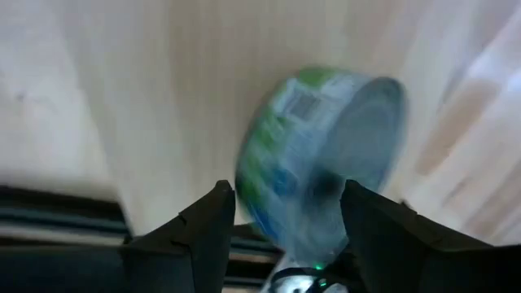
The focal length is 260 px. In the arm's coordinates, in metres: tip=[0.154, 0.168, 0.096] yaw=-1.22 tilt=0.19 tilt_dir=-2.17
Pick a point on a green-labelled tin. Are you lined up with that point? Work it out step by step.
Green-labelled tin: at (326, 155)
Where the gripper would land: (287, 194)
Offset right in the picture ≈ 0.015 m
Offset up in the picture ≈ 0.018 m
Picture right, in the arm's axes = (cos(yaw), sin(yaw)) = (cos(-1.22), sin(-1.22)) = (0.344, -0.939)
Picture up, in the arm's axes = (-sin(yaw), cos(yaw)) = (0.939, 0.344)
Move = offset right × picture right + offset up × picture up = 0.015 × (0.344, -0.939) + 0.018 × (0.939, 0.344) = (0.022, -0.008) m
New position = tip + move = (0.154, 0.168) + (0.022, -0.008) = (0.176, 0.160) m
Length of the move = √(0.022² + (-0.008)²) = 0.023 m
Lined up (within 0.02 m)? 0.023 ≥ 0.02, so no
